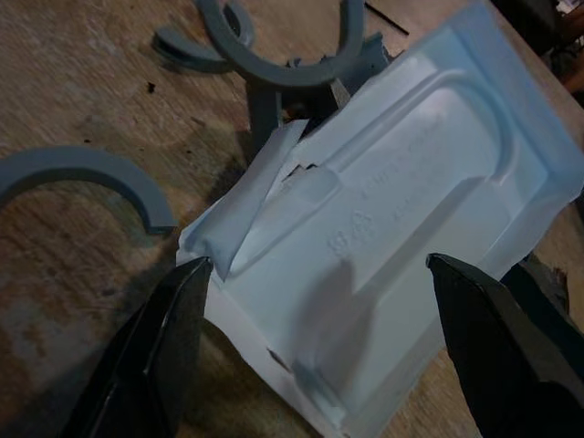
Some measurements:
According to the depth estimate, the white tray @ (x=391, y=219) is 15.3 centimetres from the camera.
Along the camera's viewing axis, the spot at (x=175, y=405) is 7.6 centimetres out.
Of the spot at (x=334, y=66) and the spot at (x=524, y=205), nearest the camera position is the spot at (x=334, y=66).
